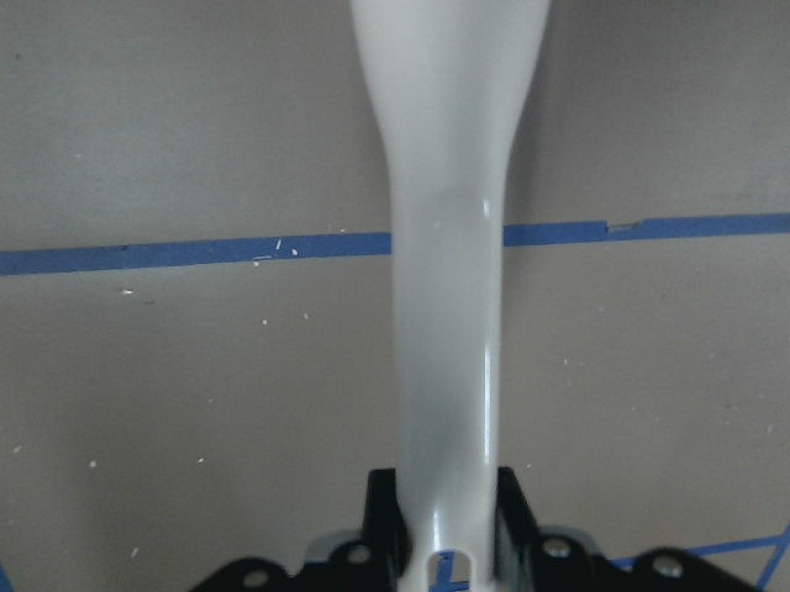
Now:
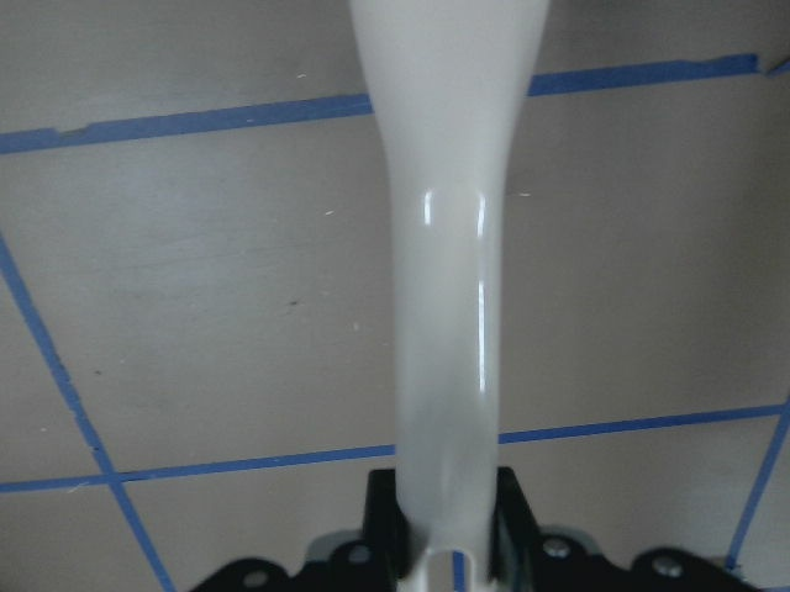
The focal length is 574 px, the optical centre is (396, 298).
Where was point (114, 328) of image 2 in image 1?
[540, 431]
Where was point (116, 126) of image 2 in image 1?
[671, 223]
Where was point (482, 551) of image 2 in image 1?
moved
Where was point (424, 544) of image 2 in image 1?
moved
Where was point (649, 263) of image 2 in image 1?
out of view
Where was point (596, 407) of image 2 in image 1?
out of view
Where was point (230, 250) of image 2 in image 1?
[701, 353]
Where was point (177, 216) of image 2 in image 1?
[673, 317]
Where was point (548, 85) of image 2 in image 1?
out of view
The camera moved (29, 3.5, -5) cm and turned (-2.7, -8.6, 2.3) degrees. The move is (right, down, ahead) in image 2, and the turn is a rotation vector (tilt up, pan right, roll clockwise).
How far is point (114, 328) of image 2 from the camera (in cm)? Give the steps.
Same point in image 1: (540, 431)
Lens distortion: small
Without the rotation = (540, 431) rotated by (2.7, 8.6, -2.3) degrees = (639, 401)
Shift in x = 639 - 114 = 525 px
Pixels from centre = 639 - 396 = 243 px
Depth = (focal length * move right - pixels from centre * move ahead) / shift = (574 * 29 - 243 * (-5)) / 525 = (16646 - (-1215)) / 525 = 17861 / 525 = 34.0 cm
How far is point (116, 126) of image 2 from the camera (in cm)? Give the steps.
Same point in image 1: (671, 223)
Lens distortion: small
Without the rotation = (671, 223) rotated by (2.7, 8.6, -2.3) degrees = (785, 173)
Shift in x = 785 - 116 = 669 px
Pixels from centre = 785 - 396 = 389 px
Depth = (focal length * move right - pixels from centre * move ahead) / shift = (574 * 29 - 389 * (-5)) / 669 = (16646 - (-1945)) / 669 = 18591 / 669 = 27.8 cm
